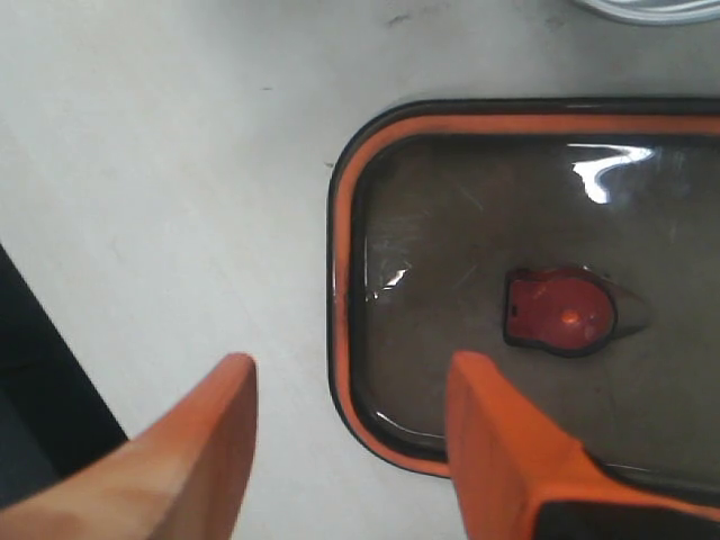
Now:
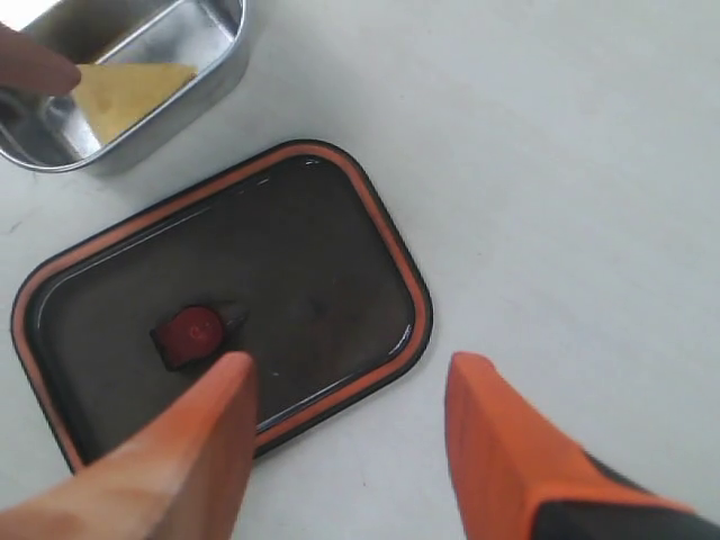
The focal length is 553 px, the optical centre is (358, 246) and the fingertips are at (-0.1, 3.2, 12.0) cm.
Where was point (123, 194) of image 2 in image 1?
[579, 48]
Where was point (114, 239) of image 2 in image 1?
[533, 127]
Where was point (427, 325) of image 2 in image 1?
out of view
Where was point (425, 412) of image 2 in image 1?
out of view
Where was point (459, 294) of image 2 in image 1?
out of view
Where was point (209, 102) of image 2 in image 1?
out of view
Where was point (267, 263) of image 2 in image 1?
out of view
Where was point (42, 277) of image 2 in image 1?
[415, 129]
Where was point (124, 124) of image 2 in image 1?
out of view
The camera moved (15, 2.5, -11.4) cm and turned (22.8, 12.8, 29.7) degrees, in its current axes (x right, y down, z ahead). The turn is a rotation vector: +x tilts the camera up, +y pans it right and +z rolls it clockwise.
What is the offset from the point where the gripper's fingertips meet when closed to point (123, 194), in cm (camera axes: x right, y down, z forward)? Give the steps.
In image 1: (579, 48)
Lens distortion: small
Without the rotation = (579, 48) rotated by (-22.8, -12.8, -29.7) degrees = (380, 228)
Shift in x = 380 − 123 = 257 px
Pixels from centre = 380 − 358 = 22 px
Depth = (focal length × move right − pixels from centre × move ahead) ÷ shift = (553 × 15 − 22 × (-11.4)) ÷ 257 = (8295 − (-250.8)) ÷ 257 = 8545.8 ÷ 257 = 33.3 cm
Right of the camera ≈ -14.0 cm
Down from the camera ≈ -3.1 cm
From the fingertips = (right, down, depth) − fingertips = (-14.0, -3.1, 33.3) − (-0.1, 3.2, 12.0) = (-13.9, -6.3, 21.3) cm
Would the fingertips close on that exact spot? no
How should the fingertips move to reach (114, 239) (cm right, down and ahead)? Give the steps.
In image 1: (533, 127)
Lens distortion: small
Without the rotation = (533, 127) rotated by (-22.8, -12.8, -29.7) degrees = (383, 305)
Shift in x = 383 − 114 = 269 px
Pixels from centre = 383 − 358 = 25 px
Depth = (focal length × move right − pixels from centre × move ahead) ÷ shift = (553 × 15 − 25 × (-11.4)) ÷ 269 = (8295 − (-285)) ÷ 269 = 8580 ÷ 269 = 31.9 cm
Right of the camera ≈ -13.9 cm
Down from the camera ≈ -0.4 cm
From the fingertips = (right, down, depth) − fingertips = (-13.9, -0.4, 31.9) − (-0.1, 3.2, 12.0) = (-13.8, -3.6, 19.9) cm
Would the fingertips close on that exact spot? no
